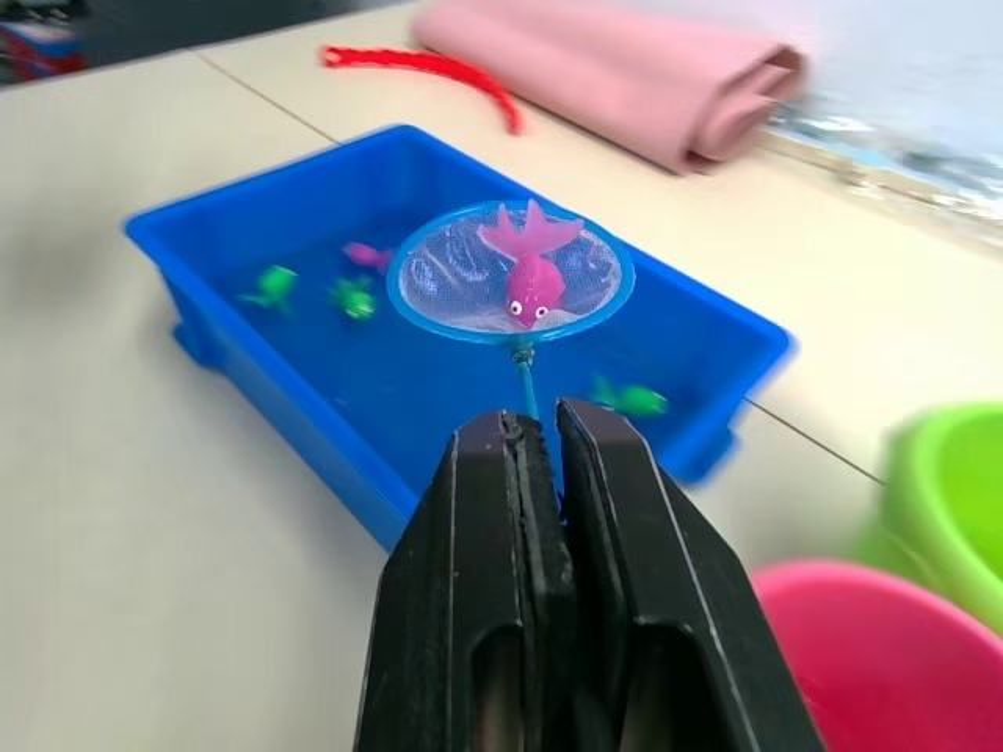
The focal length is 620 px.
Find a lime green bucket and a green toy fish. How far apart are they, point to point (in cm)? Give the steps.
Lime green bucket: pixel (959, 564), depth ≈ 20.8 cm
Green toy fish: pixel (276, 282), depth ≈ 36.6 cm
Offset across the image ≈ 31.5 cm
Depth offset = 36.6 − 20.8 = 15.8 cm
Distance = √(offset across the image² + depth offset²) = √(31.5² + 15.8²) = 35.2 cm
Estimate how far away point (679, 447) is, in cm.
25.4
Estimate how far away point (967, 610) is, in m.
0.203
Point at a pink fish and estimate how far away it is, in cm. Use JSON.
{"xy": [535, 278], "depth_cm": 19.2}
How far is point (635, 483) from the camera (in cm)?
6.9
